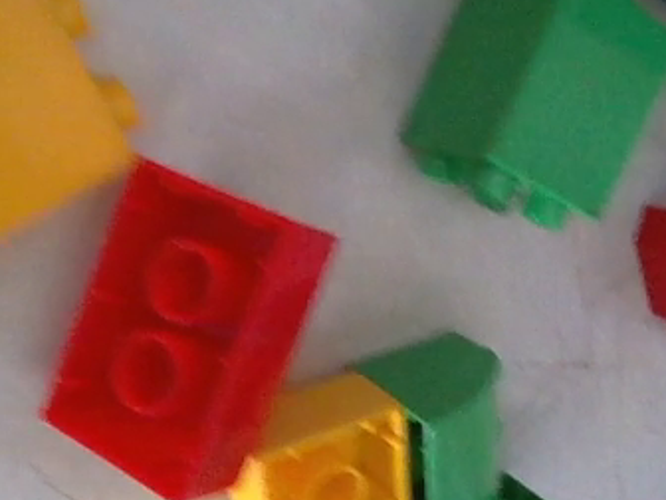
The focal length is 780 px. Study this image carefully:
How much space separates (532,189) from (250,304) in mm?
62

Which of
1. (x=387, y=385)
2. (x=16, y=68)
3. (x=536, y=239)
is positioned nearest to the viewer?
(x=16, y=68)

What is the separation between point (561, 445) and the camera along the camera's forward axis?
0.212 meters

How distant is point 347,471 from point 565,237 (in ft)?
0.275

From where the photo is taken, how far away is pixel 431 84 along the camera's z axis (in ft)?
0.524

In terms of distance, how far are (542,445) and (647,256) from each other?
57 mm

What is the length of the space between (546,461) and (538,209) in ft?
0.292

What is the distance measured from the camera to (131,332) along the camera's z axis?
130 millimetres

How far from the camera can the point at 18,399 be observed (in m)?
0.138

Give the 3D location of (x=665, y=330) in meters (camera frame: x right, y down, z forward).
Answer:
(0.095, 0.023, 0.220)

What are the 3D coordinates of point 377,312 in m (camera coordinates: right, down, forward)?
(0.010, 0.014, 0.171)

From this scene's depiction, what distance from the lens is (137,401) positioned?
0.411 ft

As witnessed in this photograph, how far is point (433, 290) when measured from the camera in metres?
0.177

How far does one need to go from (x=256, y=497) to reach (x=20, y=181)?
7.1cm

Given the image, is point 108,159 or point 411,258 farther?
point 411,258

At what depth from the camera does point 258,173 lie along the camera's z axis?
150mm

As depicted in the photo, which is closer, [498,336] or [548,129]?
[548,129]

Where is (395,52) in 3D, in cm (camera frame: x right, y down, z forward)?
(1.3, -4.0, 15.8)

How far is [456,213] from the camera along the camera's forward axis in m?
0.175

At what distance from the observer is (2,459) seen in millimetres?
140

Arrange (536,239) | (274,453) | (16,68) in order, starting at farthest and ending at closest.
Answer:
(536,239)
(274,453)
(16,68)

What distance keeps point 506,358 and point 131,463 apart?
0.340 ft

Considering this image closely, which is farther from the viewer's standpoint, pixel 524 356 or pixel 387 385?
pixel 524 356
